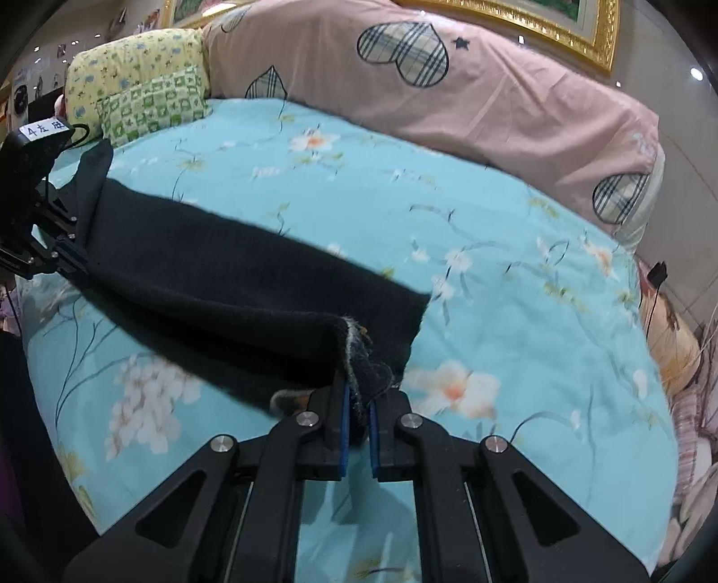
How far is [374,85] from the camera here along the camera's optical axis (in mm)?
470

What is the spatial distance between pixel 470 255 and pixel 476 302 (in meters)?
0.064

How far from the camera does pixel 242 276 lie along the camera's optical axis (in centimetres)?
16.3

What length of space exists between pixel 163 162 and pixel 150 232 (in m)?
0.338

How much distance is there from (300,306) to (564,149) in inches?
22.65

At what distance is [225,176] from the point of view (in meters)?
0.364

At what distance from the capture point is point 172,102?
1.645 ft

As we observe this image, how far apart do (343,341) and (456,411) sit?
87mm

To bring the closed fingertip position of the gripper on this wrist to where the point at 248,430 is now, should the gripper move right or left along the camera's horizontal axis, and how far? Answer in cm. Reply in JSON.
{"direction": "left", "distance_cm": 5.4}

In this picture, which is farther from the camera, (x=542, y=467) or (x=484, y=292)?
(x=484, y=292)

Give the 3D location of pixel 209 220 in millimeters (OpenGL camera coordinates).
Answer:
(-118, 61, -193)

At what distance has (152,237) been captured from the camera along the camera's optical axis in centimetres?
19.0

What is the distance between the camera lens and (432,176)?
402mm

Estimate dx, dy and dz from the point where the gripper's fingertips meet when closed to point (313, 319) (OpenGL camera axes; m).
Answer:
(-0.019, 0.027, 0.015)

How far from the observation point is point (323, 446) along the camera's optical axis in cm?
7.2

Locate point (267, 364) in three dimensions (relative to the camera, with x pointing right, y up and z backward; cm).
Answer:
(-4.6, -3.5, -13.5)

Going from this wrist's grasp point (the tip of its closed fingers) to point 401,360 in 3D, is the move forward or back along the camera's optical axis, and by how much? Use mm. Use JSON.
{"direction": "forward", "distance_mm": 28}

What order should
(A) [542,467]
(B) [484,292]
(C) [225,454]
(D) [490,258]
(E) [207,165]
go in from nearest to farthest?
(C) [225,454] < (A) [542,467] < (B) [484,292] < (D) [490,258] < (E) [207,165]

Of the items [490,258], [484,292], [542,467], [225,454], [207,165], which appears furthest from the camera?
[207,165]

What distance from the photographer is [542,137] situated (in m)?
0.385

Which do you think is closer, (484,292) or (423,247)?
(484,292)

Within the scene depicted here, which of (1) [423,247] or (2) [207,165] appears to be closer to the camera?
(1) [423,247]

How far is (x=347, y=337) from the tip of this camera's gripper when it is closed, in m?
0.027

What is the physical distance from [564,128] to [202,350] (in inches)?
26.01

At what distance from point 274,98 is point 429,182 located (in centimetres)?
51.6

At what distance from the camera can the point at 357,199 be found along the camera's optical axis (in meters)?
0.316

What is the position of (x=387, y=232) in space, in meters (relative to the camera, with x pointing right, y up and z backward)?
(0.031, 0.063, -0.270)
